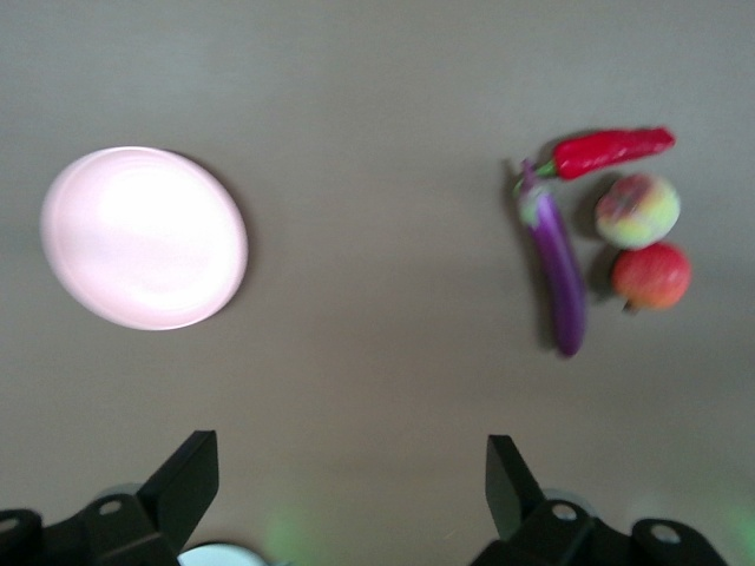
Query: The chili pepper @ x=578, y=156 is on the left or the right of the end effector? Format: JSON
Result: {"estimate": "right"}
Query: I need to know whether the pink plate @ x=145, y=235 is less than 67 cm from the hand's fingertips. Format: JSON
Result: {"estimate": true}
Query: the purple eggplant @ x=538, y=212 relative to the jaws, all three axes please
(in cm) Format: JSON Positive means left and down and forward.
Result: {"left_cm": -17.8, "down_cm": -11.4, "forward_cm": 33.6}
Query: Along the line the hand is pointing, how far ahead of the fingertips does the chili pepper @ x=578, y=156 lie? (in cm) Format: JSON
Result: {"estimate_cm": 33.0}
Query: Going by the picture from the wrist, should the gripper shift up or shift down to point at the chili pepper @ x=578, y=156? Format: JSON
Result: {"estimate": "up"}
